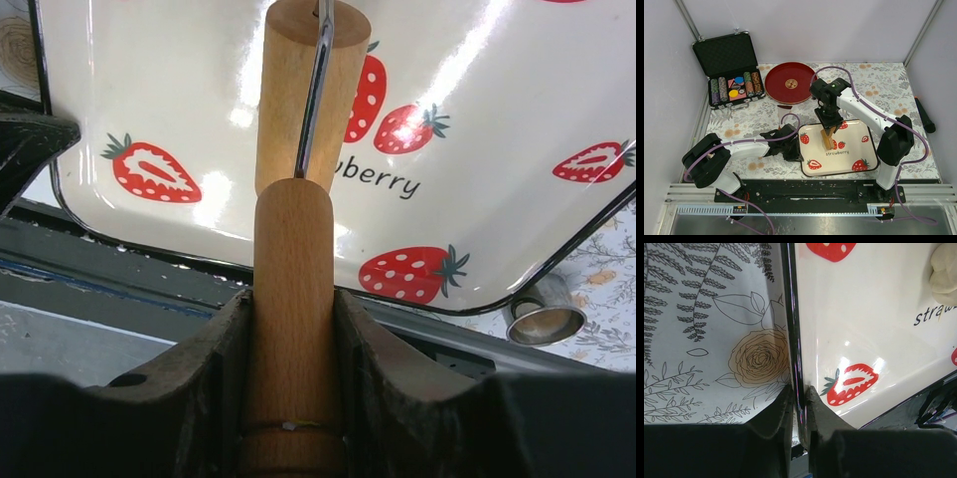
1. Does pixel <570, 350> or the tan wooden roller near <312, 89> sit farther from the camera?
pixel <570, 350>
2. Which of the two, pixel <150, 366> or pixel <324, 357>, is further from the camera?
pixel <324, 357>
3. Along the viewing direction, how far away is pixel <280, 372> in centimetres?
11.4 cm
